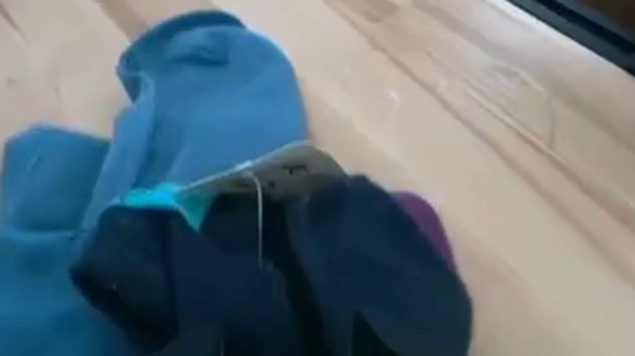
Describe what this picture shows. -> Several blue and dark navy fabric items that look like socks, some held together by a tag, lie on a light wooden surface.
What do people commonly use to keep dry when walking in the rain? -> An umbrella or a raincoat.
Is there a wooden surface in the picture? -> Yes, there is.
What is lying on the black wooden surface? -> The wood is light-colored, not black; folded fabric lies on it.
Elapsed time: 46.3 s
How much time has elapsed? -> The elapsed time is 46.3 seconds.
